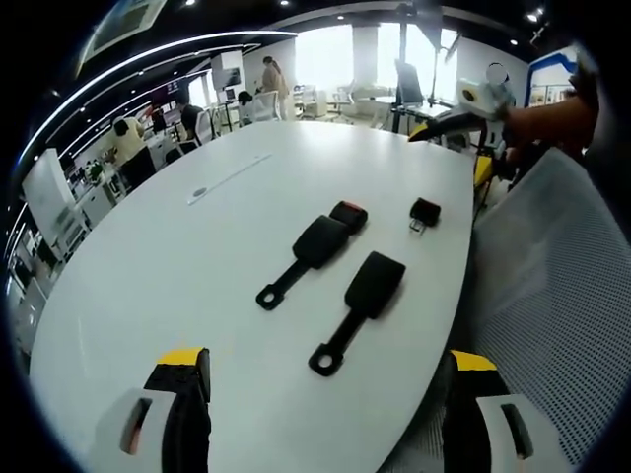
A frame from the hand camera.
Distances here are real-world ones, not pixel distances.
[request] What's the as-the-crow-flies distance from pixel (415, 381) to pixel (180, 307)?
[reply] roughly 29.7 cm
[request] What depth would a depth sensor at the camera report for pixel (415, 381)?
[reply] roughly 16.8 cm
[request] What's the camera's distance to pixel (362, 177)?
[reply] roughly 42.8 cm
[request] Relative to the camera, is pixel (330, 114) nearer than pixel (228, 82)?
[reply] no
[request] distance camera pixel (256, 239)
[reply] roughly 30.9 cm
